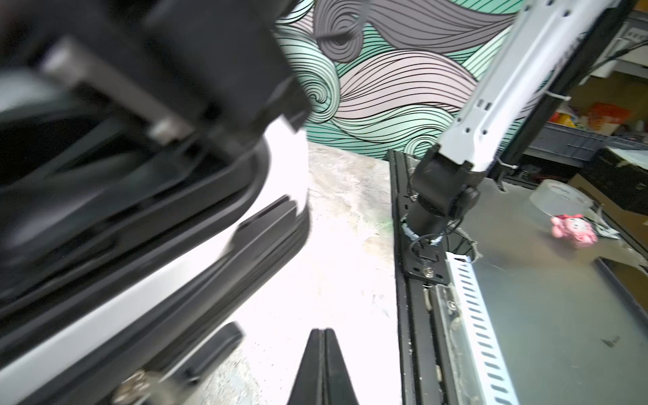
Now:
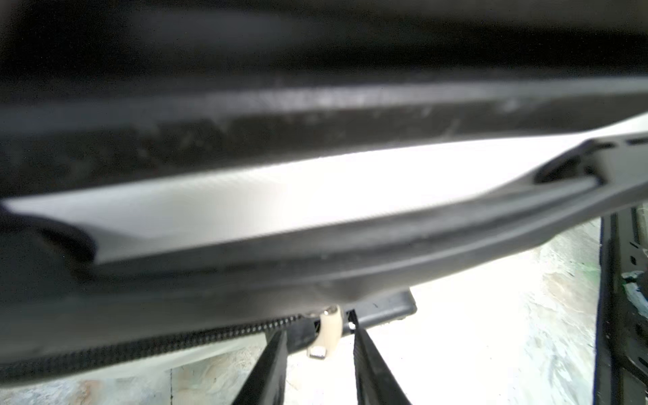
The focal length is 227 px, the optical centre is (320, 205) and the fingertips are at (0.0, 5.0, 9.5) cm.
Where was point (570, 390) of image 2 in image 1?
[384, 312]
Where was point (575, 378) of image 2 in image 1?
[386, 301]
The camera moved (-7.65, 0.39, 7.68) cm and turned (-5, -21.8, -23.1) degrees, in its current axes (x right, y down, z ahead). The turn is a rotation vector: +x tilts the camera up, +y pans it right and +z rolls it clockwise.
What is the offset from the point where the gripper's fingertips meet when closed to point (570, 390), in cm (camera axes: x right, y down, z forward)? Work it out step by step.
Same point in image 1: (384, 312)
Lens distortion: small
Corrected for the turn = (384, 312) rotated by (5, 21.8, 23.1) degrees = (432, 340)
Disparity in x = 432 - 570 = -138 px
Pixels from centre = 432 - 320 = 112 px
Depth = (focal length * move right - pixels from centre * move ahead) / disparity = (227 * (-7.65) - 112 * 7.68) / (-138) = (-1736.55 - 860.16) / (-138) = -2596.71 / (-138) = 18.8 cm
Right of the camera: about 20.9 cm
Down from the camera: about 14.4 cm
From the fingertips = (right, down, depth) - fingertips = (20.9, 14.4, 18.8) - (0.0, 5.0, 9.5) = (20.9, 9.4, 9.3) cm
Between the fingers? no
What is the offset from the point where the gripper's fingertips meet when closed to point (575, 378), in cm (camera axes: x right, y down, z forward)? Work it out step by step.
Same point in image 1: (386, 301)
Lens distortion: small
Corrected for the turn = (386, 301) rotated by (5, 21.8, 23.1) degrees = (440, 331)
Disparity in x = 440 - 575 = -135 px
Pixels from centre = 440 - 320 = 120 px
Depth = (focal length * move right - pixels from centre * move ahead) / disparity = (227 * (-7.65) - 120 * 7.68) / (-135) = (-1736.55 - 921.6) / (-135) = -2658.15 / (-135) = 19.7 cm
Right of the camera: about 22.3 cm
Down from the camera: about 14.1 cm
From the fingertips = (right, down, depth) - fingertips = (22.3, 14.1, 19.7) - (0.0, 5.0, 9.5) = (22.3, 9.1, 10.2) cm
Between the fingers? no
